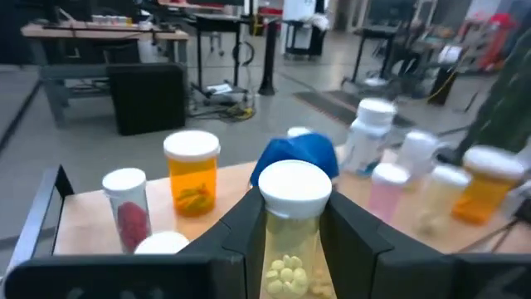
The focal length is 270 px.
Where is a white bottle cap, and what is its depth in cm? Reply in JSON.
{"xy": [390, 174], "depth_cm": 21.6}
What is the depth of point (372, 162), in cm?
31.0
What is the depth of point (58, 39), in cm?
215.7
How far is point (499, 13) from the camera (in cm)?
381.2
